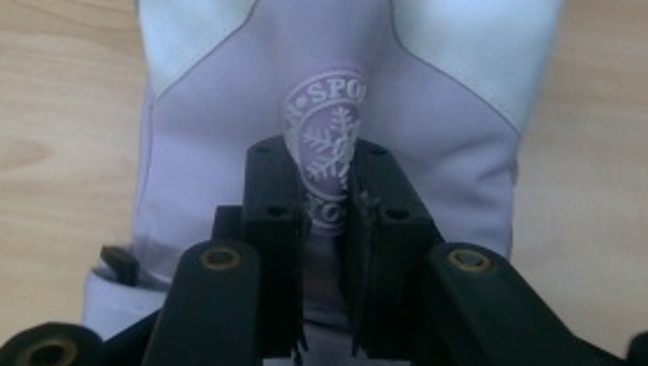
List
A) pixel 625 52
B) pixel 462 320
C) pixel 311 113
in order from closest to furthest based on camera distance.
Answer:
pixel 462 320, pixel 311 113, pixel 625 52

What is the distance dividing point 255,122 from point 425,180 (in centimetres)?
3.7

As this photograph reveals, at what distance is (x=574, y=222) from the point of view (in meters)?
0.177

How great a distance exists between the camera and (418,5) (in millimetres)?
99

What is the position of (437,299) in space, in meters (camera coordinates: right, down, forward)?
(0.015, 0.016, 0.071)

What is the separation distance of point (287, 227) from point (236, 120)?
0.107 feet

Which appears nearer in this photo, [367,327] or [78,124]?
[367,327]

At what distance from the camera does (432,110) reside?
10.4 cm

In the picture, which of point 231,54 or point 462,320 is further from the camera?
point 231,54

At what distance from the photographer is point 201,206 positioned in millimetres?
104

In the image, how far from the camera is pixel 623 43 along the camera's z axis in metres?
0.200

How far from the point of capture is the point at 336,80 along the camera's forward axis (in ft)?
0.281

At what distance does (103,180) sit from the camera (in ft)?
0.583

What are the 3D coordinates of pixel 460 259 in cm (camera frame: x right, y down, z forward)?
(1.9, 1.1, 7.5)

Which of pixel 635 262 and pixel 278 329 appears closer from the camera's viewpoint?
pixel 278 329

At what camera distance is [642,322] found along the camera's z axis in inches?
6.56

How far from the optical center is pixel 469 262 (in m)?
0.074

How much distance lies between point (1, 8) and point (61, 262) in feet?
0.397

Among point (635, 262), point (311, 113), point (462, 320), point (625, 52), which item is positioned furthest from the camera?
point (625, 52)

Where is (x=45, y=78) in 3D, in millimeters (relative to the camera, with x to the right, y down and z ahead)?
(-113, -42, 192)

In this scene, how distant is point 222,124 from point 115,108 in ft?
0.356

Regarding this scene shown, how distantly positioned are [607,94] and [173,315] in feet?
0.607
